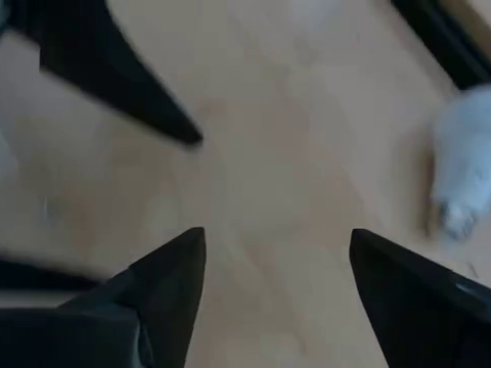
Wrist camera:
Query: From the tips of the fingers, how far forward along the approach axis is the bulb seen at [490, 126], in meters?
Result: The bulb seen at [490, 126] is 0.104 meters ahead.
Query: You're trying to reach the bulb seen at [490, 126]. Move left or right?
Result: I'd say right.
